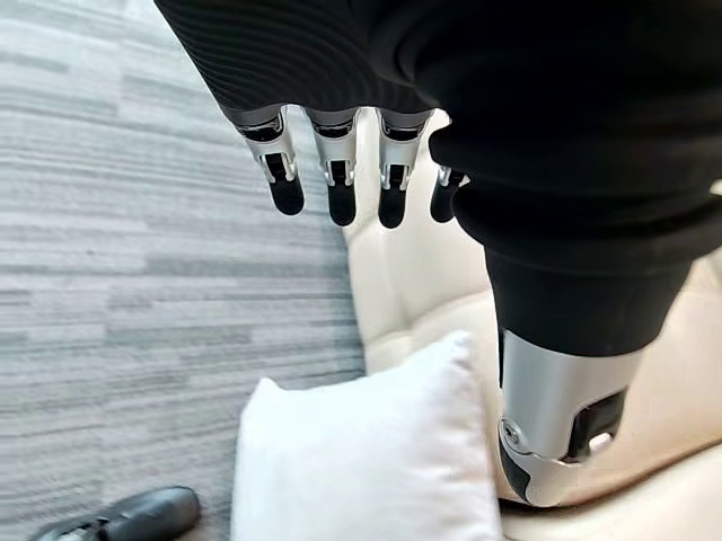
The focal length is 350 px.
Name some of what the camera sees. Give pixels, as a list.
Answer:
- white cushion (368,457)

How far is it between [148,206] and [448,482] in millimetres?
630

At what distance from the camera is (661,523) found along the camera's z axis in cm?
33.2

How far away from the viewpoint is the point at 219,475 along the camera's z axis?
1.694 feet

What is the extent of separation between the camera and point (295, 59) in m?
0.073

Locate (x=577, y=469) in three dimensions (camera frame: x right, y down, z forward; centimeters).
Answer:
(4.3, 3.7, 7.2)

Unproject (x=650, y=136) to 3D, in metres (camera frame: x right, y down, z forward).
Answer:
(0.033, -0.018, 0.042)

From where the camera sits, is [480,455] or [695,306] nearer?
[480,455]

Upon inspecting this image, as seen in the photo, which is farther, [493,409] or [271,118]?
[493,409]

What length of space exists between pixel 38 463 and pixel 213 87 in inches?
23.12

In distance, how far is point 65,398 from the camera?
0.477m

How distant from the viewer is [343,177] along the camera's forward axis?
166 millimetres

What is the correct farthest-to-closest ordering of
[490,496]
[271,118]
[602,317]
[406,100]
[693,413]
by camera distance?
[693,413] → [490,496] → [271,118] → [406,100] → [602,317]

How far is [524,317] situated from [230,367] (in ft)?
1.911

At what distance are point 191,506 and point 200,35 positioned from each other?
56.7cm

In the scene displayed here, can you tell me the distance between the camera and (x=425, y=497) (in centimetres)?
29.7

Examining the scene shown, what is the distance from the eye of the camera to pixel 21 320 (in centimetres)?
48.6

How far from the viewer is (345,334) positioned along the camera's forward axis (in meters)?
0.676
